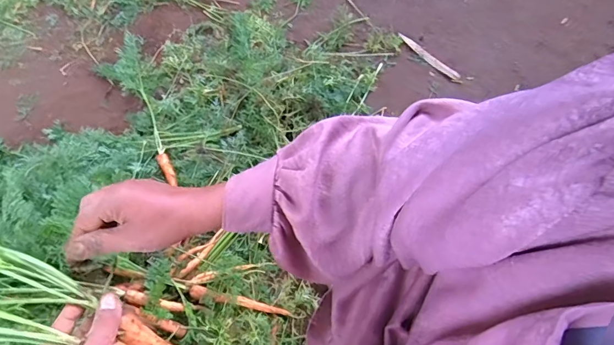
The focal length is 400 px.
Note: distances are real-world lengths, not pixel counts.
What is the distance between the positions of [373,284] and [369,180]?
134mm

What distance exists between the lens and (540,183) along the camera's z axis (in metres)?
0.203

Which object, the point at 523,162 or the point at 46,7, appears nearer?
the point at 523,162

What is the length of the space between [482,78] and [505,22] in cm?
21.2

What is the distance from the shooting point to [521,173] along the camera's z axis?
21.1 cm

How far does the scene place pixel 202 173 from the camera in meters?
0.818

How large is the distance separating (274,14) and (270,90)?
1.120ft

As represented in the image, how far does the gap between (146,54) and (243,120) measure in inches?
13.63

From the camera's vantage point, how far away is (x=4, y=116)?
94.8 centimetres

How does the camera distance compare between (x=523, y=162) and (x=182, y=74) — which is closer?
(x=523, y=162)

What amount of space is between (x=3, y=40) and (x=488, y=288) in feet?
4.152

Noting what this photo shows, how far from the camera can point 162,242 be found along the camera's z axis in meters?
0.356

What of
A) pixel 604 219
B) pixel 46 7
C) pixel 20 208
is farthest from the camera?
pixel 46 7

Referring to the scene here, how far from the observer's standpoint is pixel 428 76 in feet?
3.262

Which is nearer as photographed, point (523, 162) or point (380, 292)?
point (523, 162)

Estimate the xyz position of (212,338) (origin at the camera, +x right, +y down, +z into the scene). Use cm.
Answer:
(-17.0, 29.7, 72.2)

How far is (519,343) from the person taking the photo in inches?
8.48

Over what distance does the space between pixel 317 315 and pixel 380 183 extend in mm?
227

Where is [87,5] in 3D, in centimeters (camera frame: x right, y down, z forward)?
(-59.6, -45.6, 109.8)

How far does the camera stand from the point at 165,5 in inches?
43.27

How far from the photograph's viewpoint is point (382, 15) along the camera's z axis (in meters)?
1.060

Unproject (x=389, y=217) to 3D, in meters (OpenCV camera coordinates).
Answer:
(0.071, 0.039, 0.344)

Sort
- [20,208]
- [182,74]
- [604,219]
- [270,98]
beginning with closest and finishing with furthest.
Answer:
[604,219] < [20,208] < [270,98] < [182,74]
